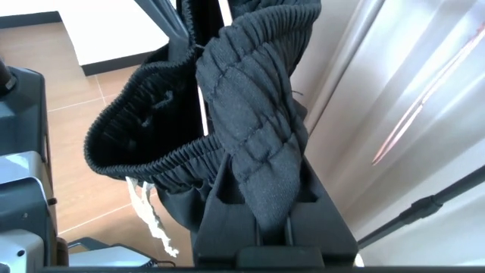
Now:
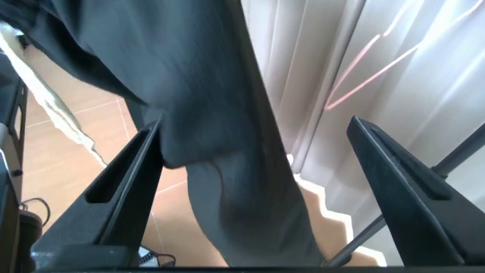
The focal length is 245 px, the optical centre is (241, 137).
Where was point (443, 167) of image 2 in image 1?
[443, 196]
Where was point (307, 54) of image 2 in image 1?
[305, 66]
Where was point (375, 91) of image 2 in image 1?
[370, 108]
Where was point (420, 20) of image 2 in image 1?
[419, 52]
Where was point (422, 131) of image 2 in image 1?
[411, 148]
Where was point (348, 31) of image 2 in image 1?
[350, 51]
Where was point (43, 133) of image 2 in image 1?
hidden
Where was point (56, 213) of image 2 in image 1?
hidden
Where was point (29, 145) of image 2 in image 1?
hidden
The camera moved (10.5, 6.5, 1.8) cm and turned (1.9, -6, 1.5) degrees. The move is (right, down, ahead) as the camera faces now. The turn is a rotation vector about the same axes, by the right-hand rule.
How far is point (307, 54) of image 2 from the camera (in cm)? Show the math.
In image 1: (305, 66)
Lens distortion: small
With the camera's turn undone = (305, 66) rotated by (-1.9, 6, -1.5) degrees = (331, 71)
Parallax in x = 331 - 307 = 24 px
Pixels from centre = 331 - 241 = 90 px
Depth = (focal length * move right - pixels from centre * move ahead) / parallax = (245 * 10.5 - 90 * 1.8) / 24 = (2572.5 - 162) / 24 = 2410.5 / 24 = 100.4 cm
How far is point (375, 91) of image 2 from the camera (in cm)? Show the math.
In image 1: (370, 108)
Lens distortion: small
With the camera's turn undone = (370, 108) rotated by (-1.9, 6, -1.5) degrees = (403, 111)
Parallax in x = 403 - 375 = 28 px
Pixels from centre = 403 - 241 = 162 px
Depth = (focal length * move right - pixels from centre * move ahead) / parallax = (245 * 10.5 - 162 * 1.8) / 28 = (2572.5 - 291.6) / 28 = 2280.9 / 28 = 81.5 cm
